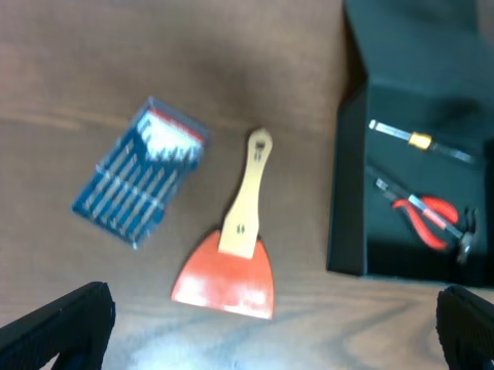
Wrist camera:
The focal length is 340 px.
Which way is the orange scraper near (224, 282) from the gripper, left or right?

The orange scraper? left.

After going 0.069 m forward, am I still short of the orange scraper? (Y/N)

Y

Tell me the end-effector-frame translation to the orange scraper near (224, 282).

You'd move 0.048 m to the left, 0.147 m down and 0.170 m forward.

